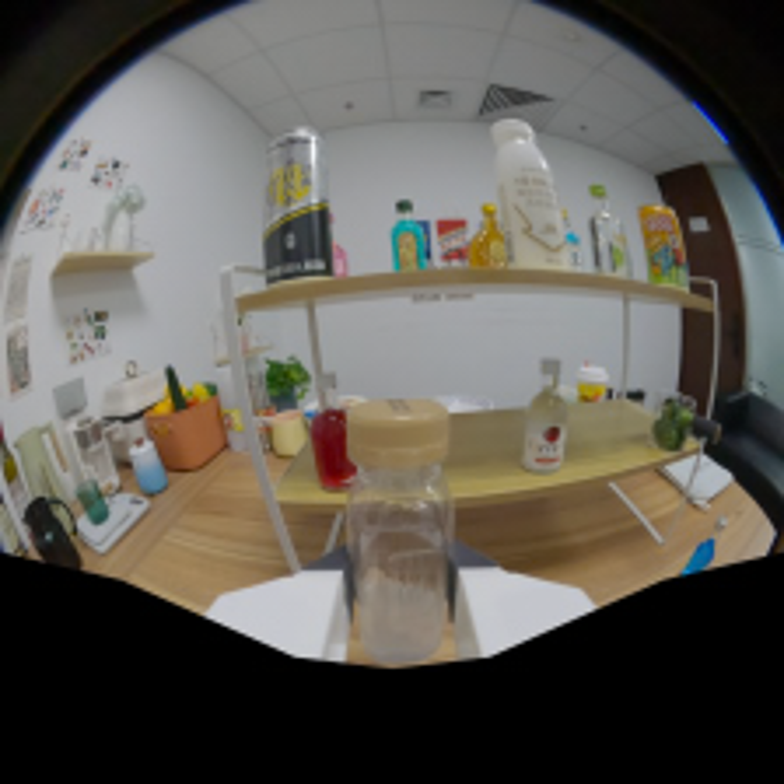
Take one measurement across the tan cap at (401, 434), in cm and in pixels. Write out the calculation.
Actual size ≈ 3.0 cm
Opposite edges: (348, 434), (446, 434)
Size in the image = 446 − 348 = 98 px
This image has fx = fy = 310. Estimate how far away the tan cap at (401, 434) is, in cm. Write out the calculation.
Depth = focal length × actual size ÷ size in the image = 310 × 3.0 ÷ 98 = 9.5 cm
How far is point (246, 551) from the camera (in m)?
0.371
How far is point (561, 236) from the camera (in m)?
0.182
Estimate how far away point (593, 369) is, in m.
0.642
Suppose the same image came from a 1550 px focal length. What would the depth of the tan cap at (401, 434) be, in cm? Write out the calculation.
Depth = focal length × actual size ÷ size in the image = 1550 × 3.0 ÷ 98 = 47.4 cm
